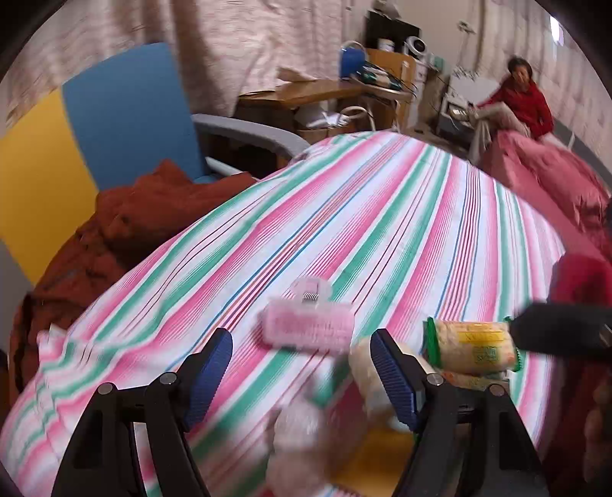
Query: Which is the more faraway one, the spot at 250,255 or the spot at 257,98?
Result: the spot at 257,98
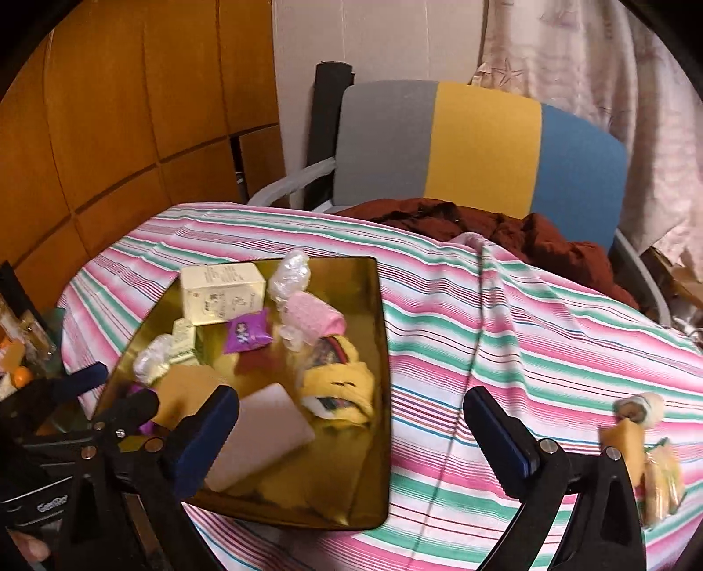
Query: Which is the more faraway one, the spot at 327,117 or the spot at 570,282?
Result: the spot at 327,117
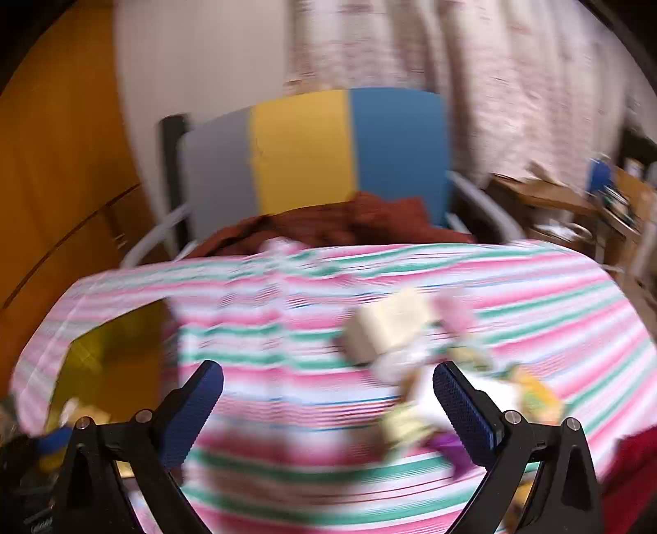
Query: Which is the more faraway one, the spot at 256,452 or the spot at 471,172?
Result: the spot at 471,172
